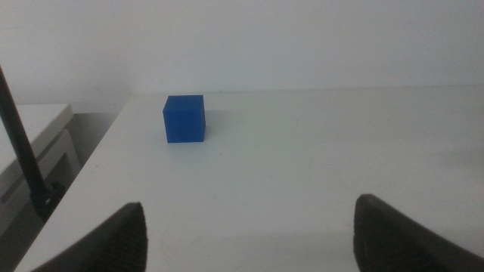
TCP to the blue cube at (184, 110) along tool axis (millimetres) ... 347
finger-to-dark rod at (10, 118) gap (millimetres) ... 422
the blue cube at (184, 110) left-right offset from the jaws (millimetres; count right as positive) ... -82
